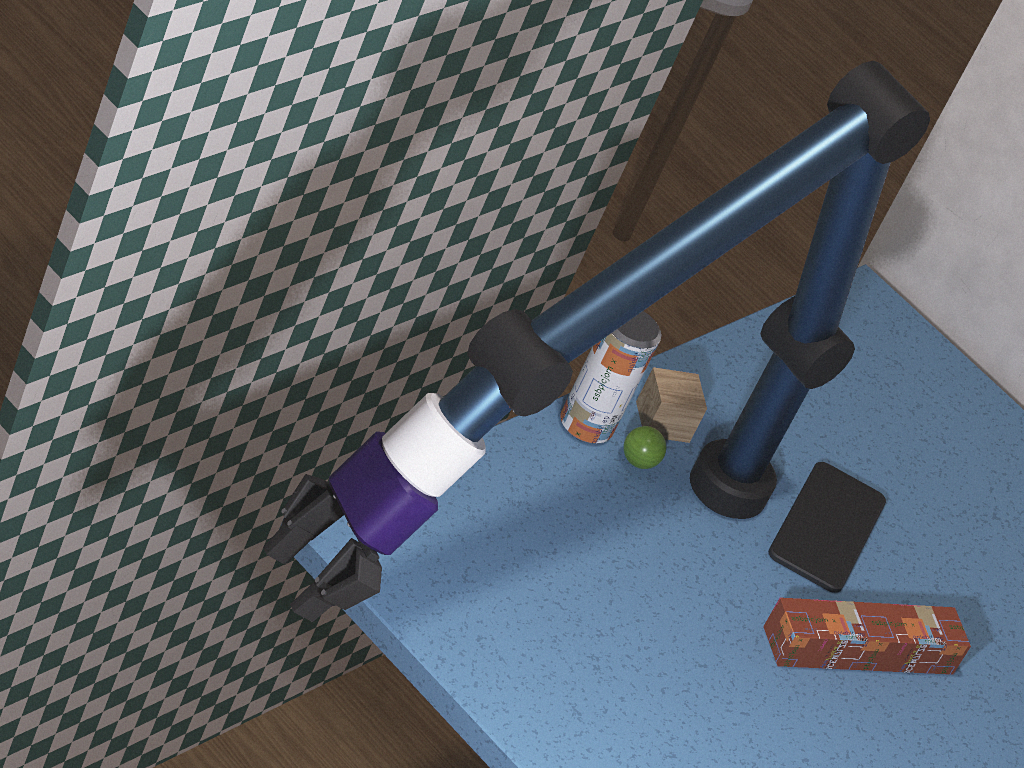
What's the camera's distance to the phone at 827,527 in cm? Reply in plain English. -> The camera is 308 cm from the phone at 827,527.
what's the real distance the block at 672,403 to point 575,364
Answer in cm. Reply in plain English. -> 158 cm or so.
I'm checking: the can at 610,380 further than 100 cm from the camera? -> yes
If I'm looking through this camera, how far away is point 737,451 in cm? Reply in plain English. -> 303 cm.
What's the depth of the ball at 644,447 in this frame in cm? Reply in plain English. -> The camera is 304 cm from the ball at 644,447.
